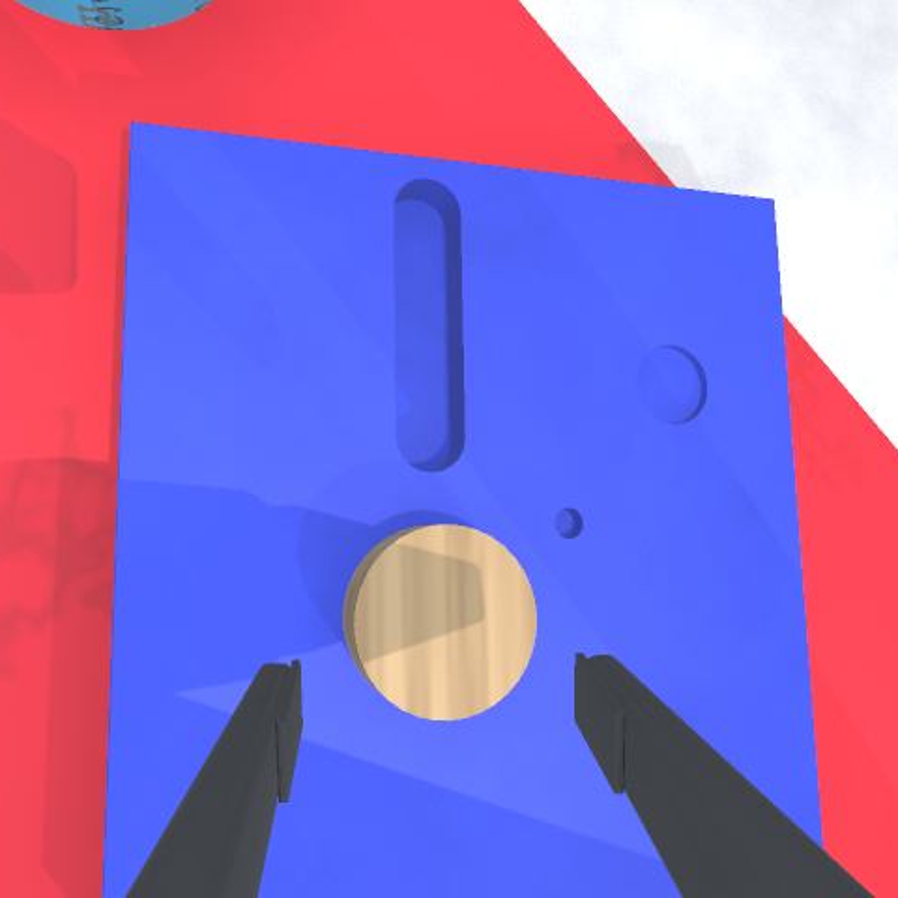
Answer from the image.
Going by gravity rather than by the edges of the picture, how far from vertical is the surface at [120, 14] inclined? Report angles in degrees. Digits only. 12
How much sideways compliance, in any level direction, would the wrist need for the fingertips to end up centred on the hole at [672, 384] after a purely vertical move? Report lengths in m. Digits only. 0.118
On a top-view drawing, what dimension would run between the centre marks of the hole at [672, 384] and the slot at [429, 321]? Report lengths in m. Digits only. 0.077
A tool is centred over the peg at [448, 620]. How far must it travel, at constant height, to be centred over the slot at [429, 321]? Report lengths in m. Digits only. 0.079
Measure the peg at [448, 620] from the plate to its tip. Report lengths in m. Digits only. 0.015
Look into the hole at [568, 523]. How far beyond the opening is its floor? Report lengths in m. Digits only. 0.005
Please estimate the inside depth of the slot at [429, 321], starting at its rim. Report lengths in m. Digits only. 0.013
